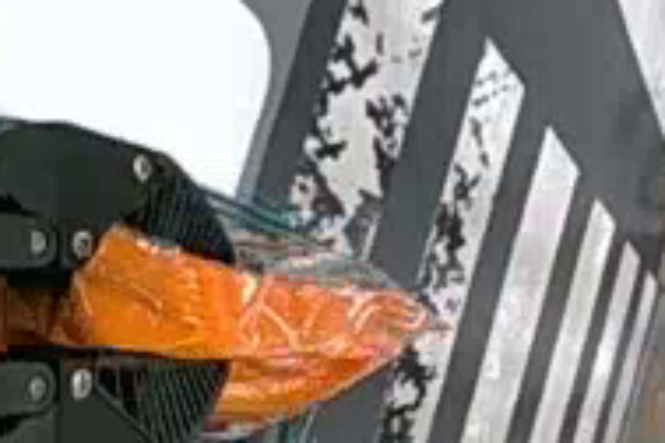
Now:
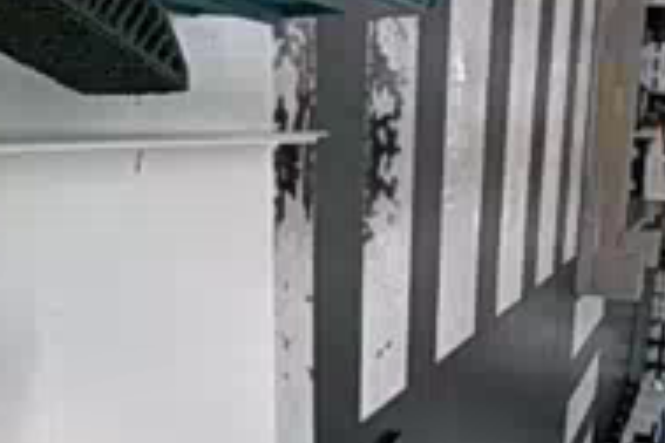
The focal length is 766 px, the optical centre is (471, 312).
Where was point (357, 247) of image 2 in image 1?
out of view
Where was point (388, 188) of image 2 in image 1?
out of view
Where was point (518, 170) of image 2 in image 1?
out of view
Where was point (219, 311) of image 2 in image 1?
out of view
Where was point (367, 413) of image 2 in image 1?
out of view
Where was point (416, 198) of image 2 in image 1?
out of view
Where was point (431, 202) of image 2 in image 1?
out of view
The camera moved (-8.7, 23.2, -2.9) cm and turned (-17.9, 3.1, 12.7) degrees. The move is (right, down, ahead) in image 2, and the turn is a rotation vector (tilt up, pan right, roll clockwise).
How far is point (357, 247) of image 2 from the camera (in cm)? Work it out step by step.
Same point in image 1: out of view, so can't triangulate
Estimated depth ≈ 244.2 cm
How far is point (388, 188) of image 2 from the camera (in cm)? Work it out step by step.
Same point in image 1: out of view, so can't triangulate
Estimated depth ≈ 262.7 cm
